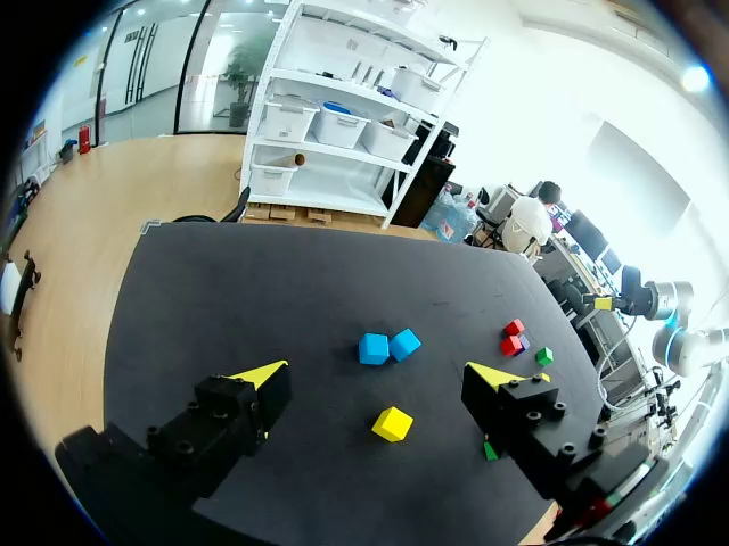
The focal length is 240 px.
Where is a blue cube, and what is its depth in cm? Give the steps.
Position in the image: (373, 344)
Edge pixels: (359, 349), (387, 349)
Apparent size = 387 - 359 = 28 px
Physical size ≈ 3.5 cm
Distance from the camera = focal length · physical size / apparent size = 240 · 3.5 / 28 = 30.0 cm
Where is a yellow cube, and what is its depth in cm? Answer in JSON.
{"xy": [393, 423], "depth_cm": 22.8}
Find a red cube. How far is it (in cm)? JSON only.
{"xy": [509, 346], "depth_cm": 40.7}
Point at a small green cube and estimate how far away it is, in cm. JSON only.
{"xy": [545, 357], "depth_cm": 42.8}
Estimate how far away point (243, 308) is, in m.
0.274
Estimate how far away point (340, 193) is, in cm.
175.9
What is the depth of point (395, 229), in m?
2.004
